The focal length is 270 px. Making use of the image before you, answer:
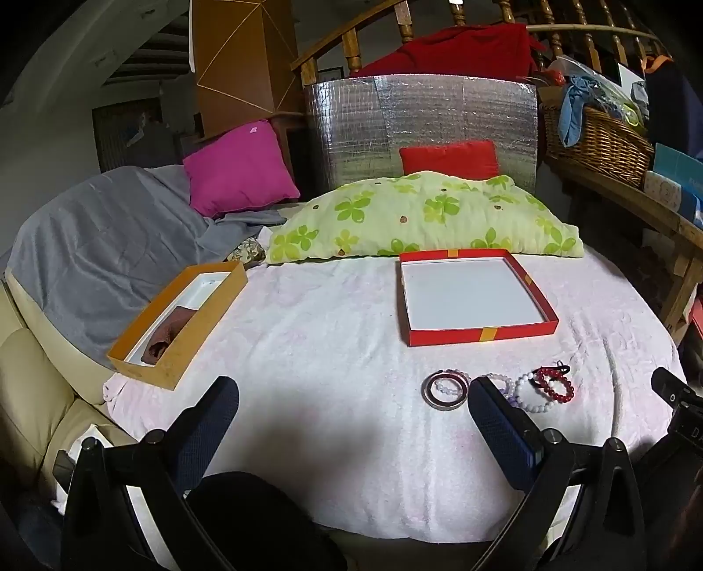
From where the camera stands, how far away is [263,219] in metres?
0.828

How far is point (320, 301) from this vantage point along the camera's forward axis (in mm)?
532

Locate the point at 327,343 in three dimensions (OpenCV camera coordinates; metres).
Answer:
(-0.039, 0.068, 0.435)

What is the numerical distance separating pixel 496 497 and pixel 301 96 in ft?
4.761

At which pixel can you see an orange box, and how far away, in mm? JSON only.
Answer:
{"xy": [193, 342], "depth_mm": 451}

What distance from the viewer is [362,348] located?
416mm

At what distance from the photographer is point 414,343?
15.71 inches

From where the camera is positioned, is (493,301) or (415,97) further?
(415,97)

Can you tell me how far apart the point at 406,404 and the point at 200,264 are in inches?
26.62

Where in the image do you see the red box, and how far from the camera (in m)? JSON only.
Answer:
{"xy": [477, 299], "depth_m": 0.464}

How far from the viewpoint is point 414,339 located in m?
0.394

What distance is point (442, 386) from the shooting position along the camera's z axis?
13.18 inches

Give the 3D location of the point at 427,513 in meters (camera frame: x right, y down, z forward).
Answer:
(0.082, 0.226, 0.213)

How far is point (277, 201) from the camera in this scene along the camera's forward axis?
88.7cm

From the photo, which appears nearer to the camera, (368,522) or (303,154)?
(368,522)

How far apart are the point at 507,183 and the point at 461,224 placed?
397 mm

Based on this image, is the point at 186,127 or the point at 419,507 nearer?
the point at 419,507

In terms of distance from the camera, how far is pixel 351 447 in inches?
11.42

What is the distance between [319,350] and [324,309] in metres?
0.104
